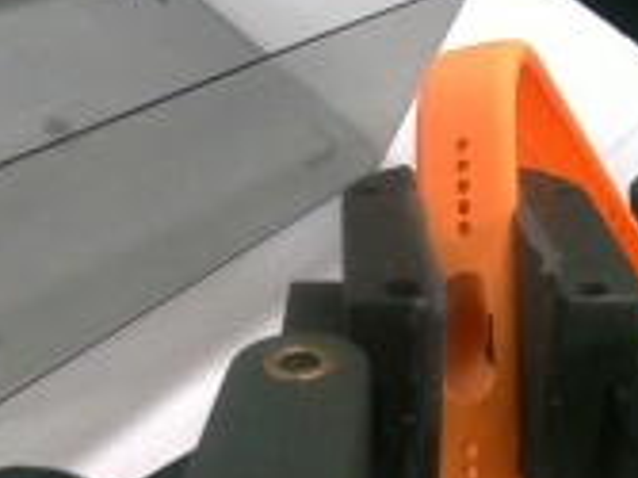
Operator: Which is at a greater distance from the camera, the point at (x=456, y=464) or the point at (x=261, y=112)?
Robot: The point at (x=261, y=112).
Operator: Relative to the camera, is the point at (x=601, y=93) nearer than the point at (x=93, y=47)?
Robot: No.
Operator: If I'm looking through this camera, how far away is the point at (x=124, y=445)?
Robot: 25 cm.
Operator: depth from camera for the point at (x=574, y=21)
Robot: 51 cm.
